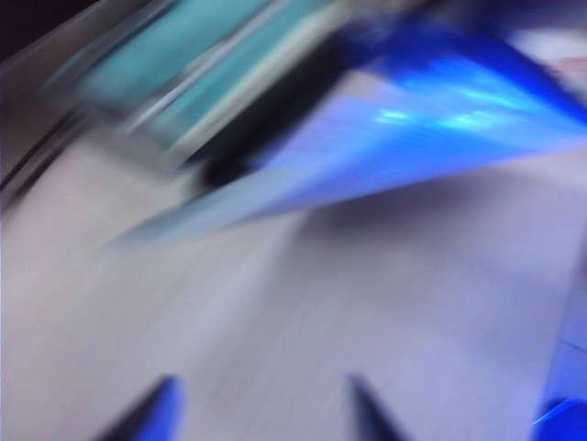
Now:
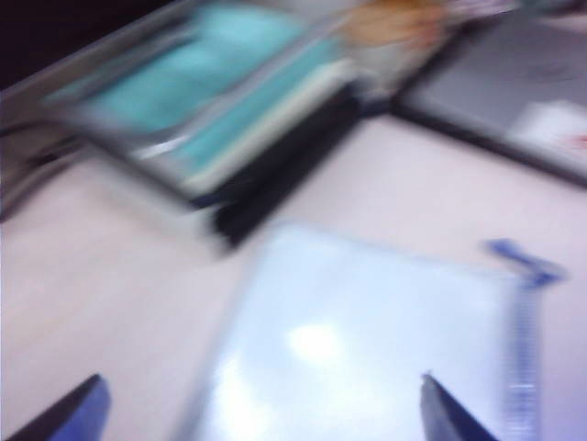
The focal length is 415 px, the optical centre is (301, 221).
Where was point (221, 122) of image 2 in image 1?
[206, 81]
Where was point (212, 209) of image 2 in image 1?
[206, 164]
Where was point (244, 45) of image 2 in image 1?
[225, 6]
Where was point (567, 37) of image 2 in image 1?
out of view
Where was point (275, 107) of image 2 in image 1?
[259, 62]
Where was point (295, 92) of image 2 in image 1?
[278, 46]
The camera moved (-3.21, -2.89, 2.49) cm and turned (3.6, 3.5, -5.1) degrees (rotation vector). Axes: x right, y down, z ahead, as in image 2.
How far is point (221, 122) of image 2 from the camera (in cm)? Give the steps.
In image 1: (206, 81)
Lens distortion: small
Corrected for the turn = (206, 81) rotated by (-3.6, -3.5, 5.1) degrees = (193, 99)
Parallax in x = 193 - 221 = -28 px
Pixels from centre = 193 - 301 = -108 px
Depth = (focal length × move right - pixels from centre × move ahead) / parallax = (415 × (-3.21) - (-108) × 2.49) / (-28) = (-1332.15 - (-268.92)) / (-28) = -1063.23 / (-28) = 38.0 cm
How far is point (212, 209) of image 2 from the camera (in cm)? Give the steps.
In image 1: (206, 164)
Lens distortion: small
Corrected for the turn = (206, 164) rotated by (-3.6, -3.5, 5.1) degrees = (184, 180)
Parallax in y = 180 - 209 = -29 px
Pixels from centre = 180 - 221 = -41 px
Depth = (focal length × move down - pixels from centre × move ahead) / parallax = (415 × (-2.89) - (-41) × 2.49) / (-29) = (-1199.35 - (-102.09)) / (-29) = -1097.26 / (-29) = 37.8 cm
